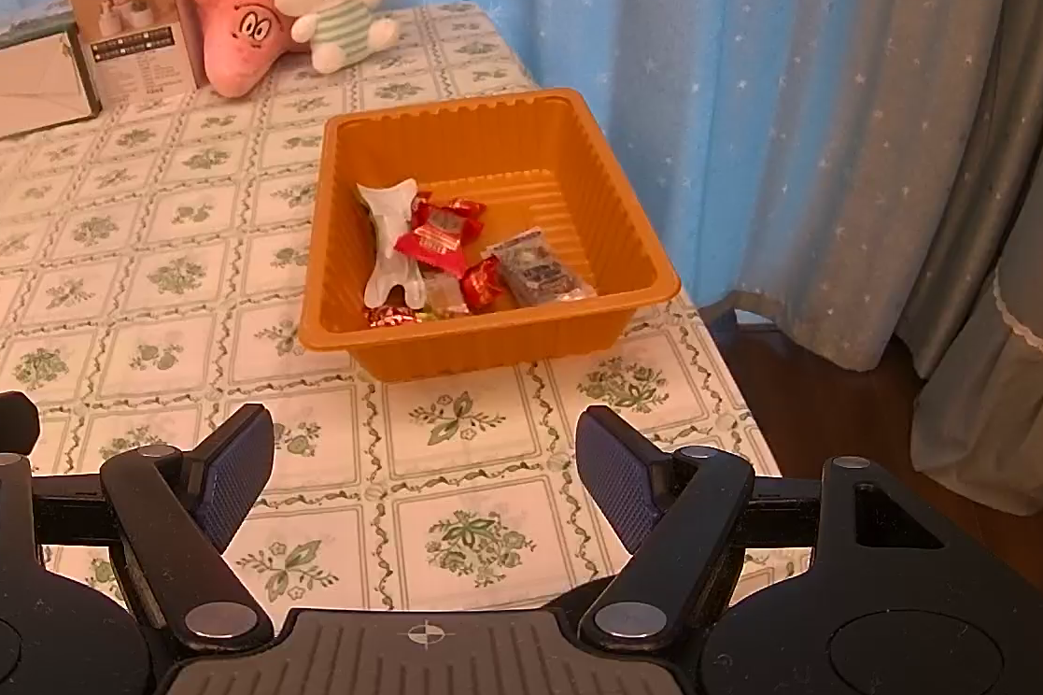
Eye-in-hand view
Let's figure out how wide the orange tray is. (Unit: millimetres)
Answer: 212 mm
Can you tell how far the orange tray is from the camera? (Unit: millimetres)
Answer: 588 mm
